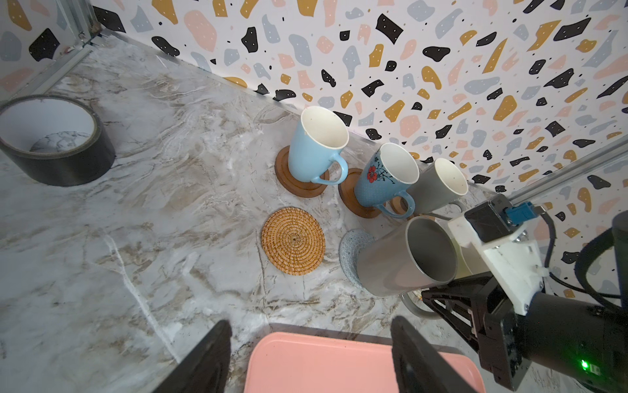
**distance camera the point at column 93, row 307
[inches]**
9.2

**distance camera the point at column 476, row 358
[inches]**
15.4

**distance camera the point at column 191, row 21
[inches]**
16.2

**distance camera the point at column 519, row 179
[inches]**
27.3

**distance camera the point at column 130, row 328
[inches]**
9.4

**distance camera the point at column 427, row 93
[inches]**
19.6

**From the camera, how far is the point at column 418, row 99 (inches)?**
20.1

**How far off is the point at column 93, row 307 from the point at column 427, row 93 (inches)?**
25.9

